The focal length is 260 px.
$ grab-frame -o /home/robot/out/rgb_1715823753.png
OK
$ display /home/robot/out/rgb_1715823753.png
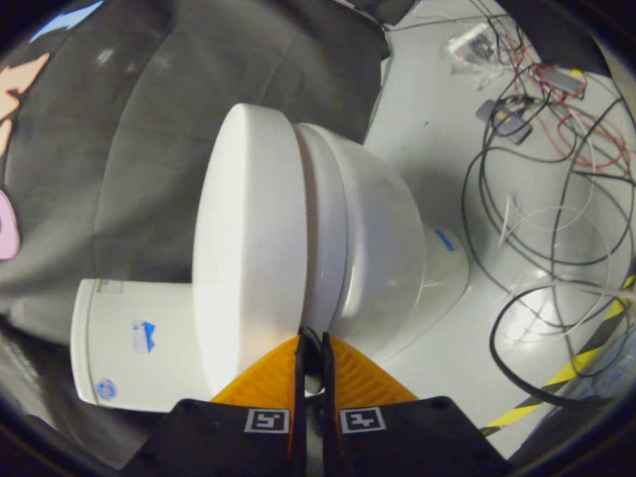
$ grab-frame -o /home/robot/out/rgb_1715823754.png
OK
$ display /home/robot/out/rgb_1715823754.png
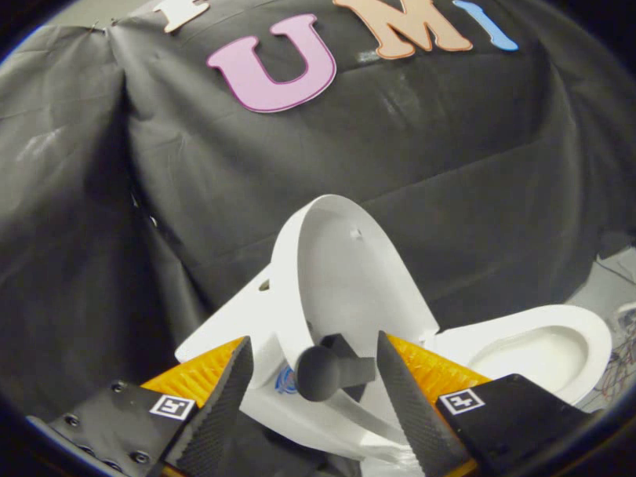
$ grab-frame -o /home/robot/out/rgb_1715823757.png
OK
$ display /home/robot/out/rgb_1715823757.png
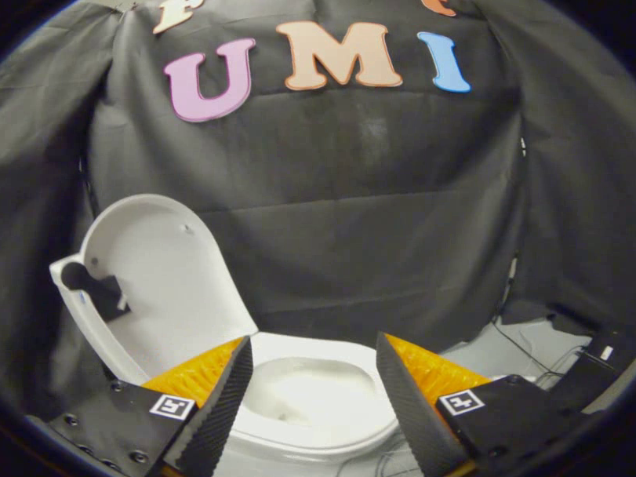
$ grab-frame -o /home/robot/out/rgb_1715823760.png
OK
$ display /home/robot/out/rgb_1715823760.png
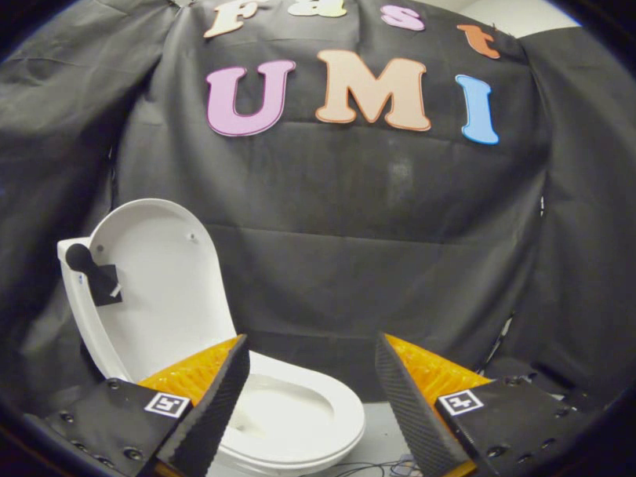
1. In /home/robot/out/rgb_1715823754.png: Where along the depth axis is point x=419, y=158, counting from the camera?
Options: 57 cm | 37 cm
57 cm
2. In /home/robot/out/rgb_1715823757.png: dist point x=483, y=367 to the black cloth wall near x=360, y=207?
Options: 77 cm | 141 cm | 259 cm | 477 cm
77 cm
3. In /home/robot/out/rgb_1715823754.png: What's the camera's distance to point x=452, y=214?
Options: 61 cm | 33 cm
61 cm
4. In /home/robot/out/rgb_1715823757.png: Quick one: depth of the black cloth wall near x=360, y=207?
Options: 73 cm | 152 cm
73 cm
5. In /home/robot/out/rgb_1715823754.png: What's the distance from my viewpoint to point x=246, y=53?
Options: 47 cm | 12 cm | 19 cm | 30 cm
47 cm
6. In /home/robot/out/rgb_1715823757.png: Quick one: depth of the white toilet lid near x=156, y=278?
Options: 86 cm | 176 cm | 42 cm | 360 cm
42 cm
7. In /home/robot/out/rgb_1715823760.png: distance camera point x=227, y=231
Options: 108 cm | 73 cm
73 cm
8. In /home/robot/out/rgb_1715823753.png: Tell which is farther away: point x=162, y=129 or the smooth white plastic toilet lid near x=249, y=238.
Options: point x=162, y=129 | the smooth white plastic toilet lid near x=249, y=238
point x=162, y=129
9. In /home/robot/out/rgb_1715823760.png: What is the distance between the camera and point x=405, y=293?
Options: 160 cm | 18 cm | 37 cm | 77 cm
77 cm
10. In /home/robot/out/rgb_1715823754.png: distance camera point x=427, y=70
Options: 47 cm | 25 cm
47 cm
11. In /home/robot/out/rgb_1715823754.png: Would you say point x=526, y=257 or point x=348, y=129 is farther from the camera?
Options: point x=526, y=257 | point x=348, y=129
point x=526, y=257
